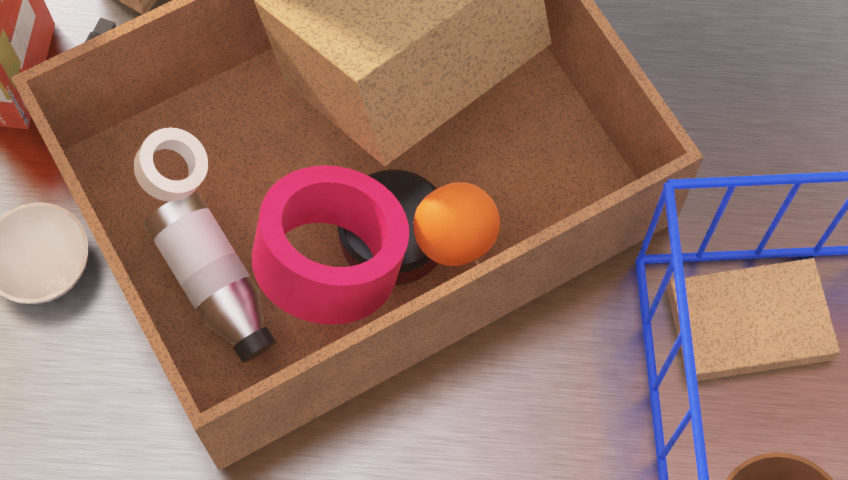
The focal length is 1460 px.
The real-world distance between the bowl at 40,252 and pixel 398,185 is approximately 28.2 cm.
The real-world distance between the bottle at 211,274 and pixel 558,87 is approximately 32.4 cm.
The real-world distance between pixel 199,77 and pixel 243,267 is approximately 18.1 cm.
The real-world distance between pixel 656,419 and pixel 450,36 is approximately 31.9 cm.
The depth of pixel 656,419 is 107.5 cm.
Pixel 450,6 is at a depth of 102.3 cm.
